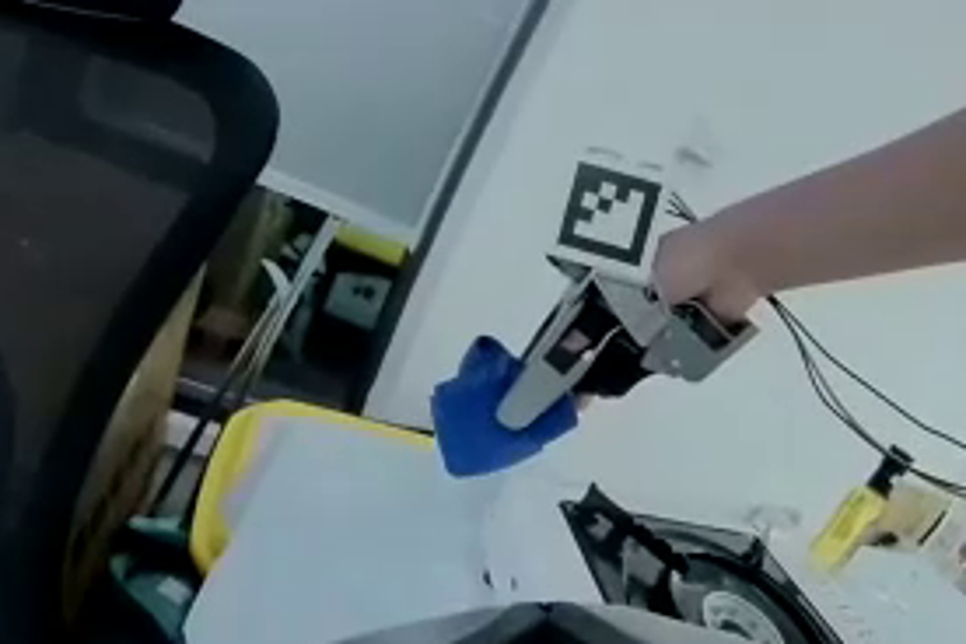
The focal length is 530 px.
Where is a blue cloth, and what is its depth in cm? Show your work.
Position in the image: (463, 407)
Edges: (446, 382), (533, 453)
Apparent size = √((533 - 446)² + (453 - 382)²) = 112 px
Actual size ≈ 8.0 cm
Distance from the camera = focal length × actual size / apparent size = 530 × 8.0 / 112 = 37.9 cm
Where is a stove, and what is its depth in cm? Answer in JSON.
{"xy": [698, 575], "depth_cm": 34.2}
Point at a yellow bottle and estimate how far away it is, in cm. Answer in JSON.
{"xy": [852, 519], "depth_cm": 53.5}
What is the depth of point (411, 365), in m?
1.034
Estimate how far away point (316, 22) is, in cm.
100.9
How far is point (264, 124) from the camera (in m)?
0.317
